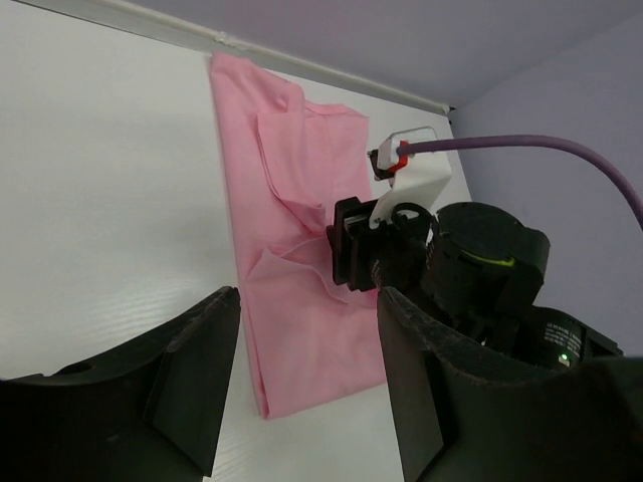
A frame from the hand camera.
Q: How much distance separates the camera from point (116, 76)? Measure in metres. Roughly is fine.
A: It's about 0.37 metres away.
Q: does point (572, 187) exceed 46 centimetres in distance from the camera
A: yes
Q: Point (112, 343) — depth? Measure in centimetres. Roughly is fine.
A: Somewhere near 31 centimetres.
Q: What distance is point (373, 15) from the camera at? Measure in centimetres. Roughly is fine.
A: Roughly 50 centimetres.
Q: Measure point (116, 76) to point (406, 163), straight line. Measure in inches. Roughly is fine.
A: Roughly 11 inches in a straight line.
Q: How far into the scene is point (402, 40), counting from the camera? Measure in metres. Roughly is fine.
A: 0.57 metres, roughly.
